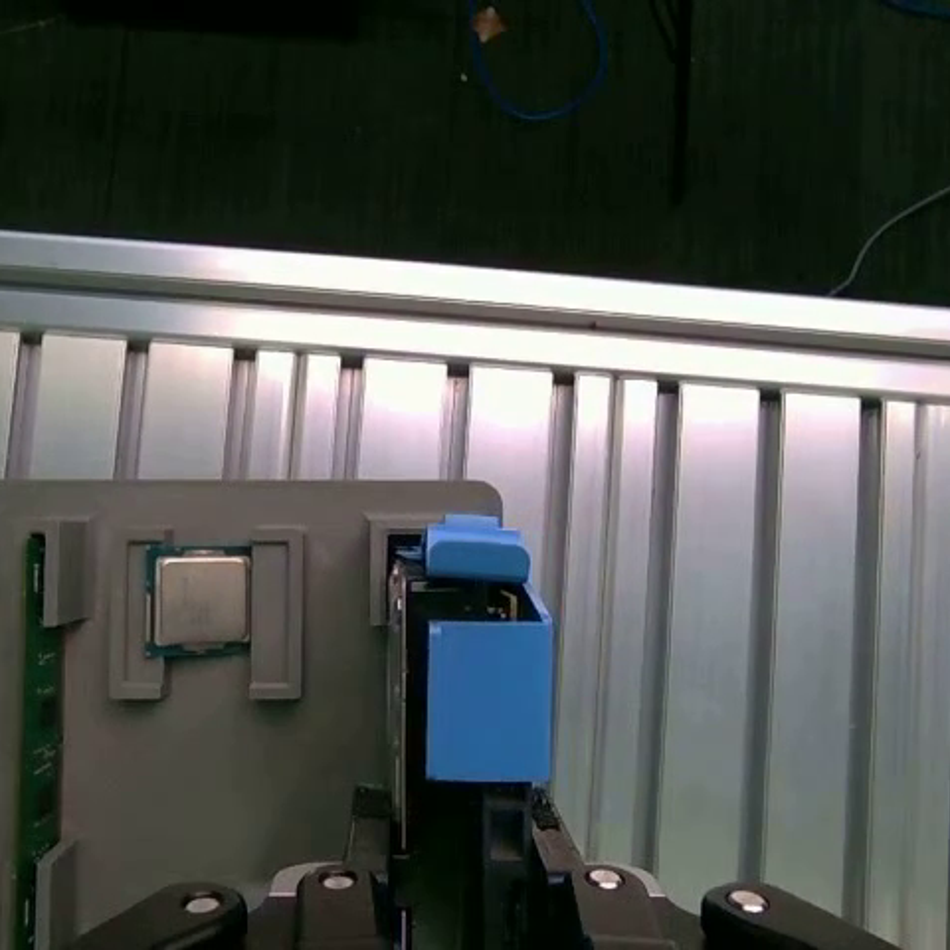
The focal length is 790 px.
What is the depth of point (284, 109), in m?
1.127
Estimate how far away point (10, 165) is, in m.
1.108
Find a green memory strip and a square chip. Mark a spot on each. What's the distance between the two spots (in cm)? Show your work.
Green memory strip: at (32, 753), depth ~ 25.1 cm
Square chip: at (198, 600), depth ~ 26.3 cm
Difference in the image plane ~ 7.0 cm
Depth difference = 26.3 - 25.1 = 1.2 cm
Straight-line distance = sqrt(difference in the image plane**2 + depth difference**2) = sqrt(7.0**2 + 1.2**2) = 7.1 cm
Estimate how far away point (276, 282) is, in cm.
28.9
